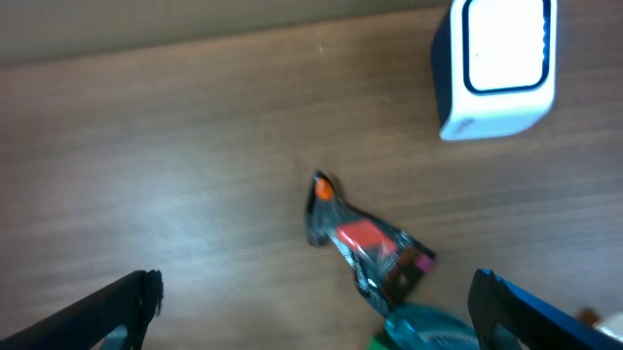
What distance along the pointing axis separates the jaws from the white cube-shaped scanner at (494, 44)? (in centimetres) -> 21.6 centimetres more.
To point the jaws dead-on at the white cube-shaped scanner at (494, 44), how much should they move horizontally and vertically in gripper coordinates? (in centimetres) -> Move the gripper 15.4 centimetres to the right and 5.6 centimetres up.
